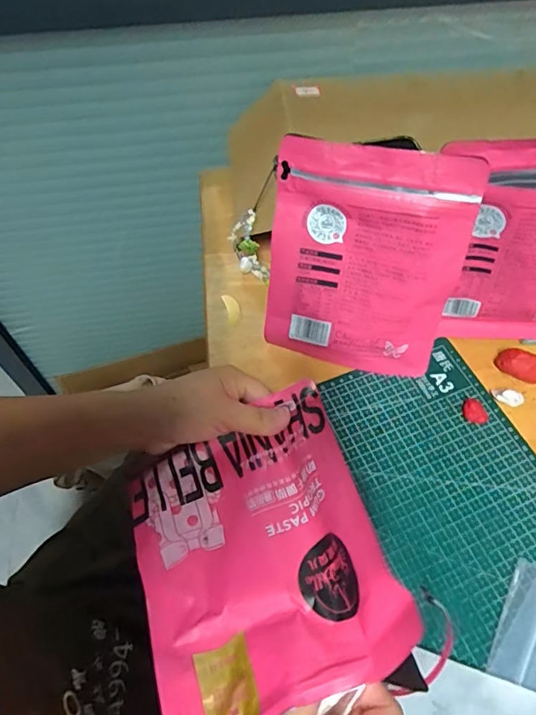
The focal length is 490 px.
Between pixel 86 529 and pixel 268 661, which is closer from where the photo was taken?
pixel 268 661

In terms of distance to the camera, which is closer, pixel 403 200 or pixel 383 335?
pixel 403 200

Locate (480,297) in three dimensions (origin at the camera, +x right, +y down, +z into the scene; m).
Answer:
(0.201, -0.057, 0.459)

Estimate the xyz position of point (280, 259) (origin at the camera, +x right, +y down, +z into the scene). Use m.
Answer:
(0.011, -0.085, 0.425)

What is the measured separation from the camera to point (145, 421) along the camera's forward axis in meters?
0.342

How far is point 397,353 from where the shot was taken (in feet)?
1.468

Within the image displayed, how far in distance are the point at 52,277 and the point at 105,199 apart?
0.195 metres

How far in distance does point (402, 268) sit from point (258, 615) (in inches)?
10.84

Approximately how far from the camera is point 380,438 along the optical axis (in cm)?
42.8

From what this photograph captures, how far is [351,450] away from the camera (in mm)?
421

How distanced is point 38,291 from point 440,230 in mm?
718

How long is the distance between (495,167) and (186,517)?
341 millimetres

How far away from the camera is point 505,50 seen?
61.8cm

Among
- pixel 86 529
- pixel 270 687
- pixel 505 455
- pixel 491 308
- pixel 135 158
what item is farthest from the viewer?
pixel 135 158

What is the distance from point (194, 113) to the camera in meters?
0.632

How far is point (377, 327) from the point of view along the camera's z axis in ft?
1.404

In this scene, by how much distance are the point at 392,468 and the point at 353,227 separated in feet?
0.668

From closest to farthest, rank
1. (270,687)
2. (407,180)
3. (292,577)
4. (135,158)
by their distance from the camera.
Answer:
1. (270,687)
2. (292,577)
3. (407,180)
4. (135,158)

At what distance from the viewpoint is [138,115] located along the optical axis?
619 mm

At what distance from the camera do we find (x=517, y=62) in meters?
0.633

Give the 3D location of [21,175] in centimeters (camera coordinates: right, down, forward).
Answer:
(-33.1, -24.5, 67.2)

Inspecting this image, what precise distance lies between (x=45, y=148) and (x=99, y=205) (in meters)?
0.106
